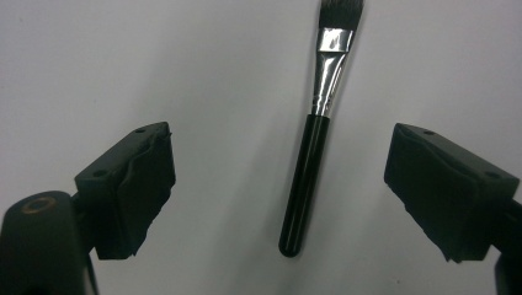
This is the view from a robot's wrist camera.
<question>What's the camera depth reading for the makeup brush?</question>
<answer>13.8 cm</answer>
<question>Tell me how long the black handle near (315, 127) is, end to end.</question>
<answer>7.7 cm</answer>
<question>Looking at the black handle near (315, 127), how wide is it?</question>
<answer>1.2 cm</answer>
<question>How distant is the black handle near (315, 127) from the makeup brush near (336, 27)?</question>
<answer>5.3 cm</answer>
